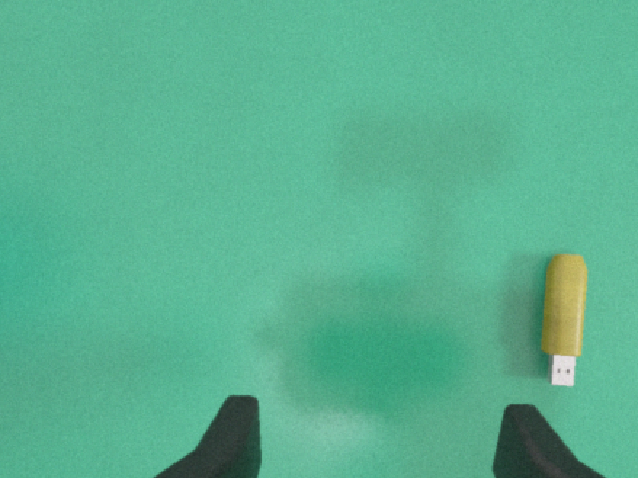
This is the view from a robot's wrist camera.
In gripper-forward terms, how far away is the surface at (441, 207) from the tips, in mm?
92 mm

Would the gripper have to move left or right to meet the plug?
Right

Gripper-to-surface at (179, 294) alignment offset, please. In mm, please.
Left by 82 mm / up by 1 mm

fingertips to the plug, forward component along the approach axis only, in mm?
62 mm

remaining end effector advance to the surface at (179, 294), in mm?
86 mm

